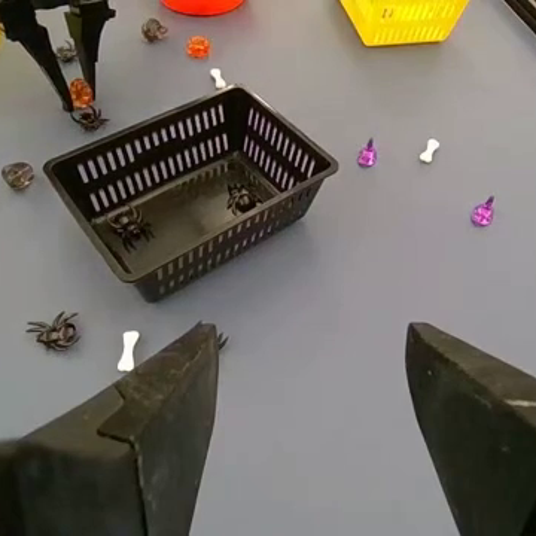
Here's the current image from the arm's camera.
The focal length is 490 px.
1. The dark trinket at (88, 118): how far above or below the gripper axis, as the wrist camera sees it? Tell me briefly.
Move 0.03 m up.
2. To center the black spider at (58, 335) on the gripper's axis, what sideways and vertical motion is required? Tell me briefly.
Move 0.14 m left and 0.08 m down.
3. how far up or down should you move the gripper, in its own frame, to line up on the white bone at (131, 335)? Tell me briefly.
You'd move 0.08 m down.
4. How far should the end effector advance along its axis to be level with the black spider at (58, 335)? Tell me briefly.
I'd say 0.16 m.
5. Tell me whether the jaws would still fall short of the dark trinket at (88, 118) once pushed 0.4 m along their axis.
no
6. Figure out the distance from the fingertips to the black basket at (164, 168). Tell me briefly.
Something like 0.27 m.
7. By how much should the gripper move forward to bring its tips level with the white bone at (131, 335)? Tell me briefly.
0.16 m ahead.
